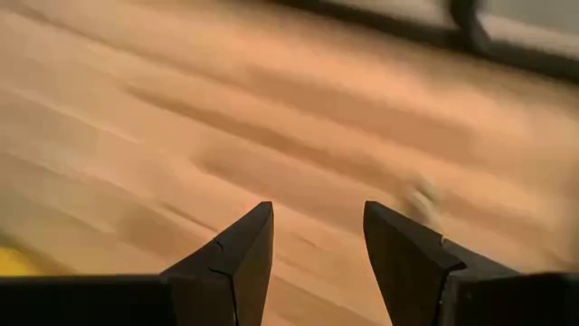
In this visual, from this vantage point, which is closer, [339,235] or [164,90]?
[339,235]

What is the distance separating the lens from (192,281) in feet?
0.137

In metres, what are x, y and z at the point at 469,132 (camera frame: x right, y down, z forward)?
(0.152, -0.026, 0.256)

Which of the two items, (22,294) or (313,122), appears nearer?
(22,294)

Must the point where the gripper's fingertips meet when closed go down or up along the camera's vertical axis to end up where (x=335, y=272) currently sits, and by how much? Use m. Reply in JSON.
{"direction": "down", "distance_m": 0.074}

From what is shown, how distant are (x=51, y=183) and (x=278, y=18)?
0.972 ft

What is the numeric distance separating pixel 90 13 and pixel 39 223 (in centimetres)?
24.7

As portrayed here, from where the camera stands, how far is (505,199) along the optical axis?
241mm

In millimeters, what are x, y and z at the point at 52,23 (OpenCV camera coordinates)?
(-295, -168, 353)

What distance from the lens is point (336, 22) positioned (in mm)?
296

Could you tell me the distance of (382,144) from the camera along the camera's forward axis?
26.5 centimetres

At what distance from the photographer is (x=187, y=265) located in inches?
2.42

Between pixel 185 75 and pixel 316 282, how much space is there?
24.4 centimetres

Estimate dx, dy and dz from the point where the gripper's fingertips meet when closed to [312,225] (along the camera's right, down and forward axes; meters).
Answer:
(0.005, 0.037, 0.150)

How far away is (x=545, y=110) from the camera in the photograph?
0.821 ft

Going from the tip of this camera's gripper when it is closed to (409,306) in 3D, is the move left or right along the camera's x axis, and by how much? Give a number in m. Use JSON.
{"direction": "right", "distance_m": 0.018}

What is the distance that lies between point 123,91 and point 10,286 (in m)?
0.335

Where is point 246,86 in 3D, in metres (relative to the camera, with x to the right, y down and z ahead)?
(-0.049, -0.077, 0.297)

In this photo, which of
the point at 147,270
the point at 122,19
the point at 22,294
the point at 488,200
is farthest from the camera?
the point at 122,19

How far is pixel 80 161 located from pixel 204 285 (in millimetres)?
338

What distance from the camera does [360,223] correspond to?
0.832 feet

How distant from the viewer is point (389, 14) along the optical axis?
10.88 inches

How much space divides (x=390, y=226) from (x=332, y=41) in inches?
9.98

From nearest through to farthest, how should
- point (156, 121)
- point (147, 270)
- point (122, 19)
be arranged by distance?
point (147, 270) → point (156, 121) → point (122, 19)

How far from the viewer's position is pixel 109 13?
0.343 meters

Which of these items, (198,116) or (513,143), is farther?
(198,116)

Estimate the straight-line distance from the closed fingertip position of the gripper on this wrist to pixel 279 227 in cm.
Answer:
16.1
